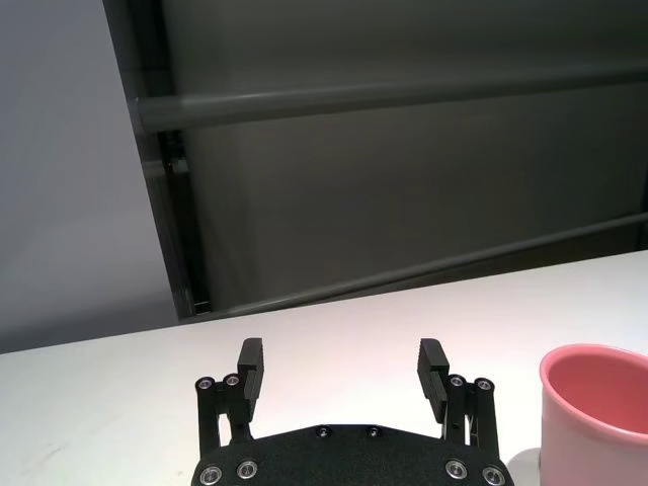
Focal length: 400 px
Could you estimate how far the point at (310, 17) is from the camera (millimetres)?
778 mm
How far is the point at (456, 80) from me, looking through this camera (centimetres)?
68.4 cm
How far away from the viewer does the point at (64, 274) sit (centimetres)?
45.3 cm
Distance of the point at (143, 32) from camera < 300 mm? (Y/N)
N
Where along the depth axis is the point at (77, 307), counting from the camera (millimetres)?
470 mm
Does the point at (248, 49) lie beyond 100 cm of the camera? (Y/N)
N
